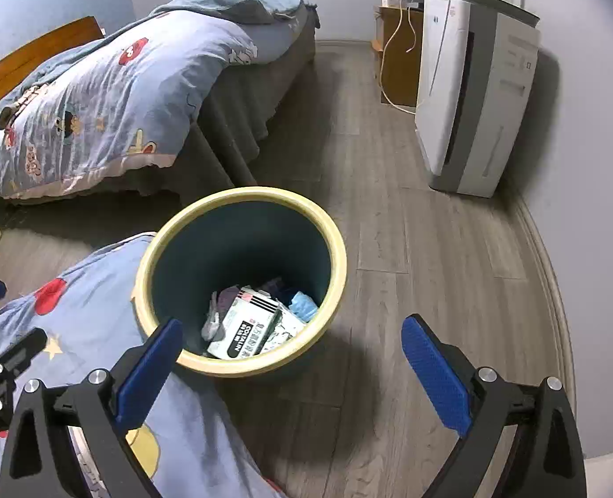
Which is closer: the white carton at (247, 331), the wooden cabinet at (398, 60)?
Of the white carton at (247, 331) and the wooden cabinet at (398, 60), the one in front from the camera's view is the white carton.
For the white air purifier at (473, 100) and the spot at pixel (356, 74), which is farther from the camera?
Of the white air purifier at (473, 100) and the spot at pixel (356, 74), the one farther from the camera is the spot at pixel (356, 74).
Work out how far the bed at (119, 100) is from the camera's viewpoint. Round it.
From where the picture was taken, the bed at (119, 100) is about 0.37 metres away.
I need the actual distance from the white air purifier at (473, 100) to the white carton at (247, 331), not the on-screen one. Round it.
As the crow flies, the white air purifier at (473, 100) to the white carton at (247, 331) is 0.72 metres.
